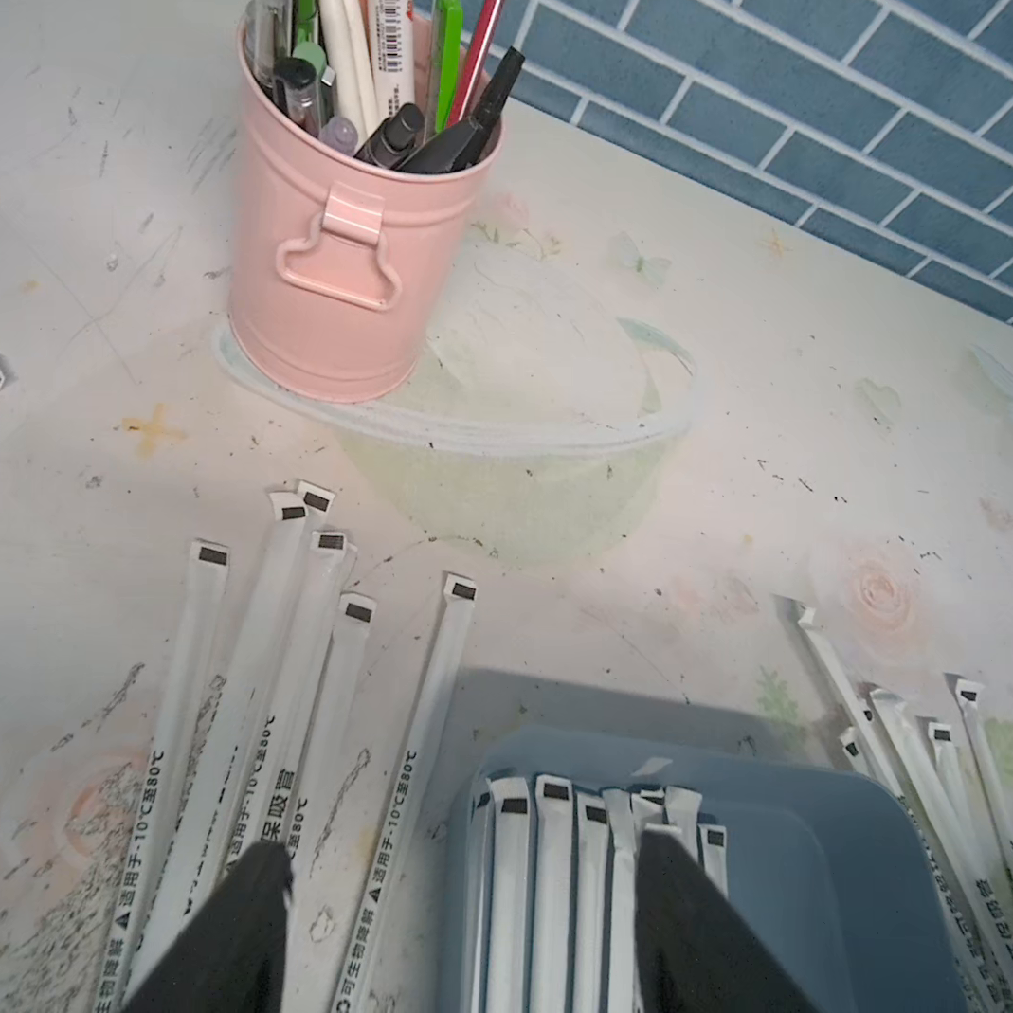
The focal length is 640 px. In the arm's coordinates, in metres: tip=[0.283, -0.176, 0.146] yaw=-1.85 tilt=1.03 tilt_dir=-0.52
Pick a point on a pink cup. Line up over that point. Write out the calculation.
Pink cup: pixel (344, 233)
Spot straight below the gripper: (307, 863)
Offset right in the picture ≈ -0.021 m (measured in the arm's xy plane; from this camera angle, the point appears right of the landing spot)
Offset up in the picture ≈ 0.169 m
Picture right, in the arm's axes = (cos(yaw), sin(yaw)) = (cos(-1.85), sin(-1.85)) = (-0.276, -0.961)
Picture up, in the arm's axes = (-sin(yaw), cos(yaw)) = (0.961, -0.276)
Move = offset right × picture right + offset up × picture up = -0.021 × (-0.276, -0.961) + 0.169 × (0.961, -0.276) = (0.168, -0.026) m
Target = tip + move = (0.283, -0.176) + (0.168, -0.026) = (0.451, -0.202) m
Length of the move = √(0.168² + (-0.026)²) = 0.170 m
Lined up to begin with (within 0.02 m)? 0.170 ≥ 0.02, so no
